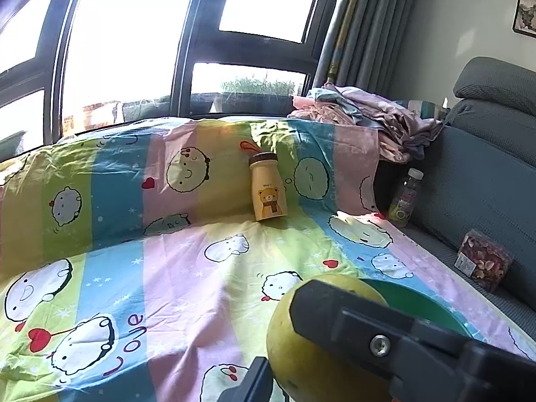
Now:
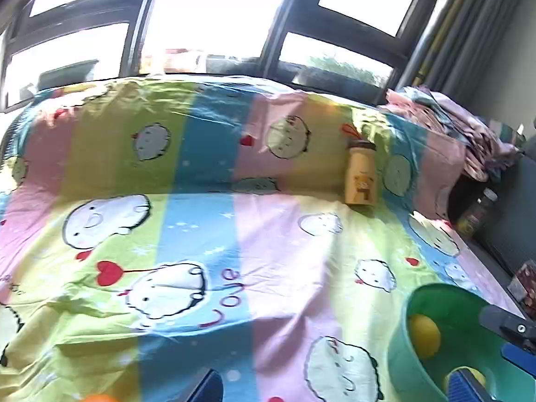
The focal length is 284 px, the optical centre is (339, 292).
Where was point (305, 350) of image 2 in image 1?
[199, 382]
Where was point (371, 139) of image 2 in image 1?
[273, 149]
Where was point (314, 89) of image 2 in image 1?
[229, 114]
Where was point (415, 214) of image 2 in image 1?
[339, 214]
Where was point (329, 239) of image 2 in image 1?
[230, 262]
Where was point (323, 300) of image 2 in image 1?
[220, 327]
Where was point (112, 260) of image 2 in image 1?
[40, 327]
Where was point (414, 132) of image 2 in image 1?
[320, 131]
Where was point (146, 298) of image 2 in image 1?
[64, 356]
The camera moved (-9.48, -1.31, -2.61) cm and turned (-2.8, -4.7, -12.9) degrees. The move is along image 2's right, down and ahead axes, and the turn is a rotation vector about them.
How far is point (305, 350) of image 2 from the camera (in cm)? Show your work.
Match in image 1: (199, 382)
Lens distortion: too large to triangulate
Depth by eye ~ 27.7 cm
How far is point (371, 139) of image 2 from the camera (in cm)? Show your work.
Match in image 1: (273, 149)
Lens distortion: too large to triangulate
Depth by eye ~ 56.9 cm
